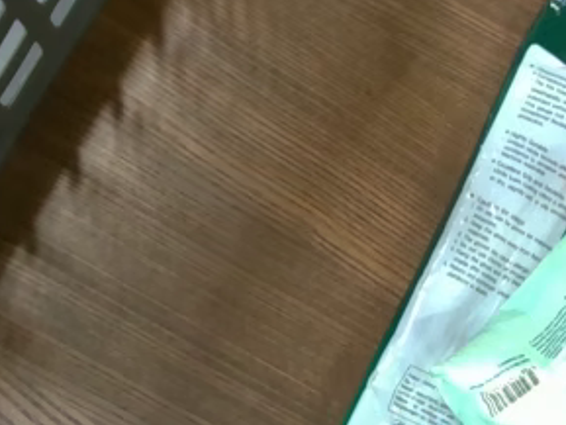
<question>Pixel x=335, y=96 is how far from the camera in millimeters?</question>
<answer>Approximately 299 millimetres.</answer>
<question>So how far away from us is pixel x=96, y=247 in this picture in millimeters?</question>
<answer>Approximately 290 millimetres.</answer>
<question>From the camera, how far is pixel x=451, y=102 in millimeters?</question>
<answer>Approximately 298 millimetres.</answer>
